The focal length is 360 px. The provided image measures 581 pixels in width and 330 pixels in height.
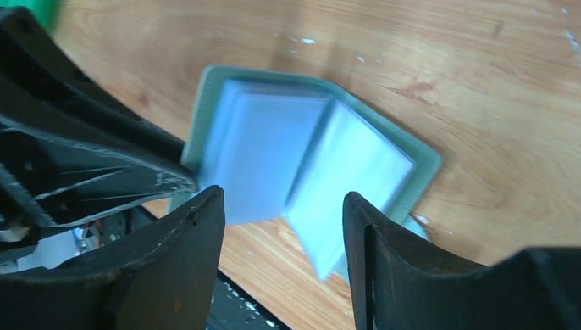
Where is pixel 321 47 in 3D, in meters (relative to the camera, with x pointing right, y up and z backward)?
(0.019, 0.071, -0.218)

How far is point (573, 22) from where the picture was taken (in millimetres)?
143

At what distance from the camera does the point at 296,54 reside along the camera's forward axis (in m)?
0.23

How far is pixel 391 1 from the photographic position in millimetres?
186

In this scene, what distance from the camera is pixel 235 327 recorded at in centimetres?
33.4

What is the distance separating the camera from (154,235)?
9.5 cm

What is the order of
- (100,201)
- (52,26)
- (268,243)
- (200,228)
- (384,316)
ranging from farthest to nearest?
1. (52,26)
2. (268,243)
3. (100,201)
4. (200,228)
5. (384,316)

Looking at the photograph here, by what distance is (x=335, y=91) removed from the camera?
215 millimetres

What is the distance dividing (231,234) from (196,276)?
0.20 meters

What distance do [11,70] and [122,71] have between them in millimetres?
196

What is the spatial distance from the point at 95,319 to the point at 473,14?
0.18 m

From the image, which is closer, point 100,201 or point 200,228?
point 200,228

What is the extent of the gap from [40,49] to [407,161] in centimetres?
19.2

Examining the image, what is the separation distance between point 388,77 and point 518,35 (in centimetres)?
6.3

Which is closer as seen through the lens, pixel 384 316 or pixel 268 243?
pixel 384 316

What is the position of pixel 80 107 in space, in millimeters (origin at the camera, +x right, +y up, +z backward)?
(-108, 30, -187)

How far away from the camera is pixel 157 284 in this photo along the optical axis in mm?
79

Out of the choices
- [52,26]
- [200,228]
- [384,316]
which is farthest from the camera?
[52,26]

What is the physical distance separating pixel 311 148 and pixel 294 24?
0.262ft

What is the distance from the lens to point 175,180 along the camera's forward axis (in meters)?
0.20

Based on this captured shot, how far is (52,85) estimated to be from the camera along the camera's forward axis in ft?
0.59

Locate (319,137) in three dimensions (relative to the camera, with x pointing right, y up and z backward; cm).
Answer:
(1.8, 1.7, -22.1)

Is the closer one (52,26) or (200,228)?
(200,228)
